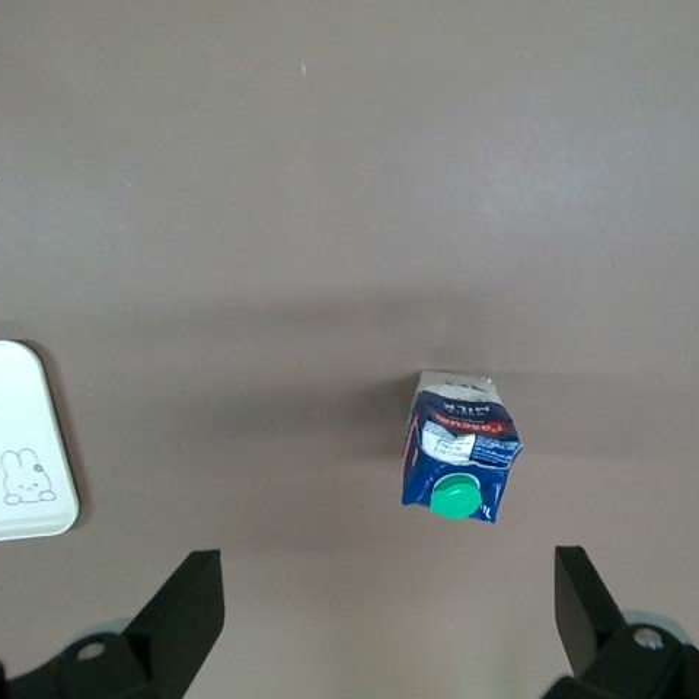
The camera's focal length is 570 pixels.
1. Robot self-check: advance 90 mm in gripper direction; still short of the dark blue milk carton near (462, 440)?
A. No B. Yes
B
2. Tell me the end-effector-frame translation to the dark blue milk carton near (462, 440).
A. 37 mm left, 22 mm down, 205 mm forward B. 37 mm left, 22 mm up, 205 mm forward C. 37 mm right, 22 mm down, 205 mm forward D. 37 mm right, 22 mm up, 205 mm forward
C
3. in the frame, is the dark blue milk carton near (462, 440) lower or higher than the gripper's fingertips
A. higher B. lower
A
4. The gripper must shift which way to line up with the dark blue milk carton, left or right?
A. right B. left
A
